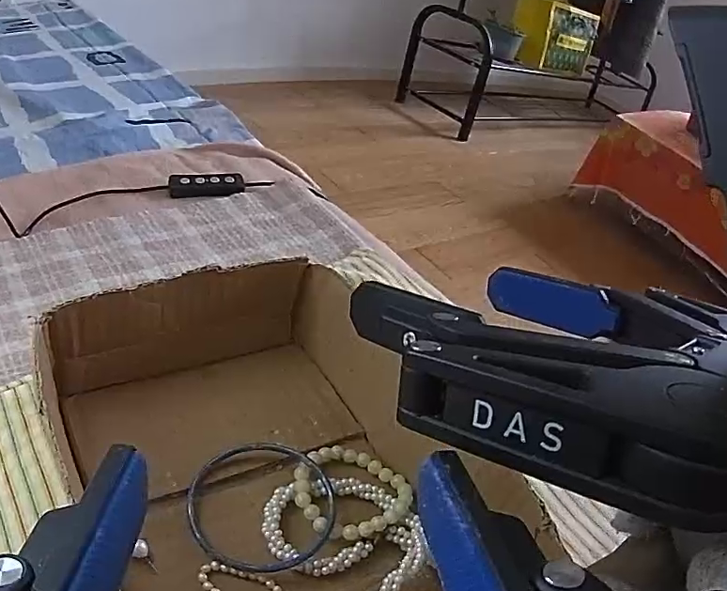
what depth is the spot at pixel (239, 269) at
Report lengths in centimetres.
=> 31.2
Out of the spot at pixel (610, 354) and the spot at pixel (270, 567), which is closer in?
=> spot at pixel (610, 354)
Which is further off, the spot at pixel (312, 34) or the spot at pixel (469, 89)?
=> spot at pixel (469, 89)
